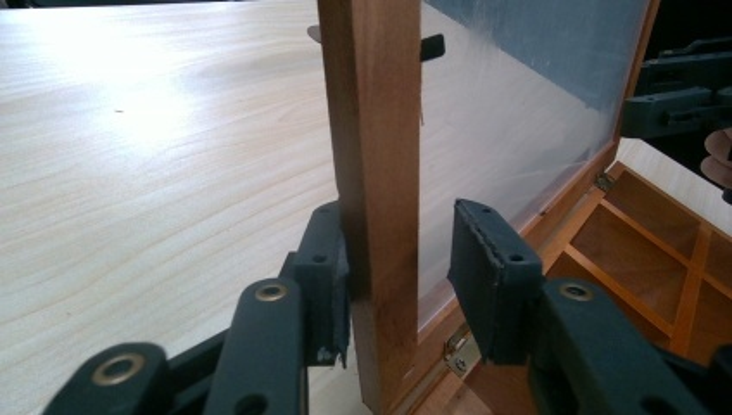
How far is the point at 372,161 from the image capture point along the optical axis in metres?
0.071

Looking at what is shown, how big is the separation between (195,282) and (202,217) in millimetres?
40

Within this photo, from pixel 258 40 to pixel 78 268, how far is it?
0.252 meters

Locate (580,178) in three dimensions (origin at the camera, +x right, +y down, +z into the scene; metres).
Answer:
(0.125, -0.017, 0.217)

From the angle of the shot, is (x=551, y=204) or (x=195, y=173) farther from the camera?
(x=195, y=173)

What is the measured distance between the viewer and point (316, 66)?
33.9 cm

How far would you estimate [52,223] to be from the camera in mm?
172

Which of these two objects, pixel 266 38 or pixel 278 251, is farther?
pixel 266 38

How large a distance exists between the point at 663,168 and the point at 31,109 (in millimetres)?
562

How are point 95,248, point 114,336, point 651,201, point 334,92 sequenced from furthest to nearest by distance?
point 651,201 → point 95,248 → point 114,336 → point 334,92

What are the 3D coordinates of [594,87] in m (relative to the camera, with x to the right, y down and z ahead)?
(0.122, -0.064, 0.199)

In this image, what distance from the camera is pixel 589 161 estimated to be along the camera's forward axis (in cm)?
22.8

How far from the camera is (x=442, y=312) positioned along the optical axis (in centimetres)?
10.7

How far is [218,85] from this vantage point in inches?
10.94

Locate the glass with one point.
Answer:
[518,111]

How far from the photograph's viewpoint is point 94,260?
6.57 inches

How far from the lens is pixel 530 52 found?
5.15 inches

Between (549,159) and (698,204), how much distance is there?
0.319m
